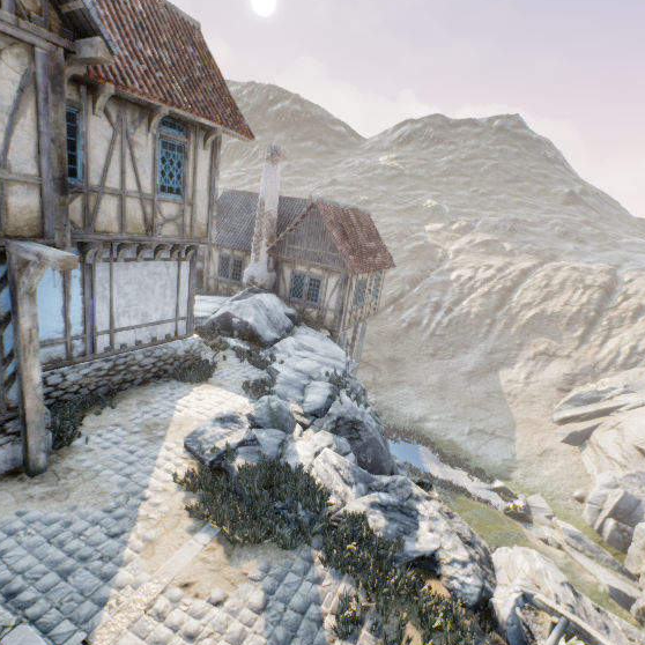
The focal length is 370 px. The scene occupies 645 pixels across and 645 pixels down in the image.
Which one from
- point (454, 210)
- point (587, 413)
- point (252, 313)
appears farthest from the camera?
point (454, 210)

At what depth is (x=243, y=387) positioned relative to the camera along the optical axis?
10840 millimetres

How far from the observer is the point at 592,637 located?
3501 millimetres

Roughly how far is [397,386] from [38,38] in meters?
32.7

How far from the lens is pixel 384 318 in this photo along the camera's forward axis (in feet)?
142

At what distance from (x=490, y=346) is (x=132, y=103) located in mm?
38709

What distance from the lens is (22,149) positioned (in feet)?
18.2

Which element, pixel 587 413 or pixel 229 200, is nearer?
pixel 229 200

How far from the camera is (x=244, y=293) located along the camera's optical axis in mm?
16694

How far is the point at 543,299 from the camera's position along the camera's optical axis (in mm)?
43435

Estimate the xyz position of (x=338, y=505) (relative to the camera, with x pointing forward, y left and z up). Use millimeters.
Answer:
(6836, -286, -3392)

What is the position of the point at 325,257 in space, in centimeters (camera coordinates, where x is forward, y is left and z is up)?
(1741, -13, 308)

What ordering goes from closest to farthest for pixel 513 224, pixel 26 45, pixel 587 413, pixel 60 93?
pixel 26 45 < pixel 60 93 < pixel 587 413 < pixel 513 224

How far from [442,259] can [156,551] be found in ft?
182

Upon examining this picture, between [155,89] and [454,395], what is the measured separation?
31941 millimetres

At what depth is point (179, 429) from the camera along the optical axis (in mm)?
8555

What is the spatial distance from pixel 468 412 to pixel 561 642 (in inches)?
1128

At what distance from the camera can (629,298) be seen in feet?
135

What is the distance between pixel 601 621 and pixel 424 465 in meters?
21.1

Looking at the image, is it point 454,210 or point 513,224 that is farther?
point 454,210

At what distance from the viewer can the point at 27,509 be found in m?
5.90

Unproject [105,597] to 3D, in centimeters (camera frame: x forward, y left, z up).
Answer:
(479, 282, -357)

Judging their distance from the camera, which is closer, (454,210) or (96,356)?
(96,356)
